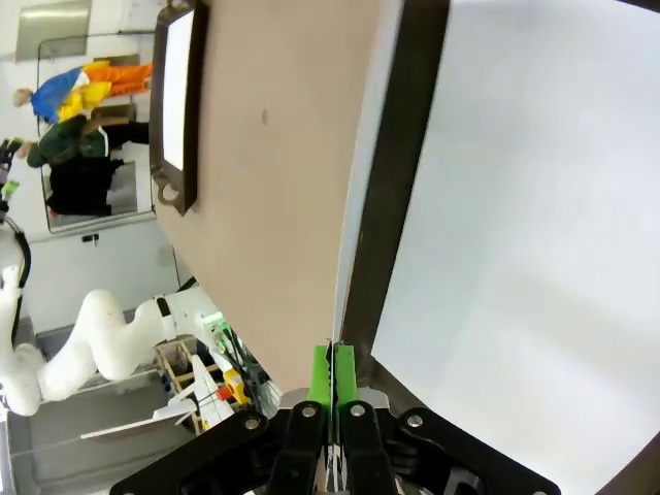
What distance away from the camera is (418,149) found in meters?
0.234

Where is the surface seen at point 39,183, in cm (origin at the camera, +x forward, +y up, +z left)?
(314.2, 84.3, 323.4)

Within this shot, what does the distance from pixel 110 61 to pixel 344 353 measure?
14.105ft

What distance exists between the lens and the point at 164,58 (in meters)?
0.669

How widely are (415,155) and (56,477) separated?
388.6cm

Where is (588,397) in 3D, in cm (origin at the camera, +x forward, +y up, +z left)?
(16.7, -7.9, -14.6)

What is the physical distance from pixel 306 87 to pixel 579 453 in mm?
365

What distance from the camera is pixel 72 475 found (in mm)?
2375

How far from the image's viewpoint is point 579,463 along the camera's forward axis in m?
0.171

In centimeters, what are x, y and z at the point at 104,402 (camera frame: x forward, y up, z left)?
(328.1, -154.5, 245.6)

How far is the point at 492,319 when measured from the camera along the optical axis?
0.707 feet

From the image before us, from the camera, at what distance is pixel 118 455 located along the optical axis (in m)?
2.782

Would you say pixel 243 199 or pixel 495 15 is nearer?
pixel 495 15

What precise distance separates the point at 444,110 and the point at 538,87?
0.064 m

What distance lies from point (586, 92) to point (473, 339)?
165 mm

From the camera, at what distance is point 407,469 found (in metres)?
0.094

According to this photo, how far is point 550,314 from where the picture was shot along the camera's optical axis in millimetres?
183

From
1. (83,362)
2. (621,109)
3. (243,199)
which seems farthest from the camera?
(83,362)

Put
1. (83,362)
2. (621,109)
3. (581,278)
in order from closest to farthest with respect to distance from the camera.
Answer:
(621,109), (581,278), (83,362)

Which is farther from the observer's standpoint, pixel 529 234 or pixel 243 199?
pixel 243 199

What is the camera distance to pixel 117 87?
276.2 cm

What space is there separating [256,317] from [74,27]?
13.482 ft

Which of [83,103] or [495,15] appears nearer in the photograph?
[495,15]
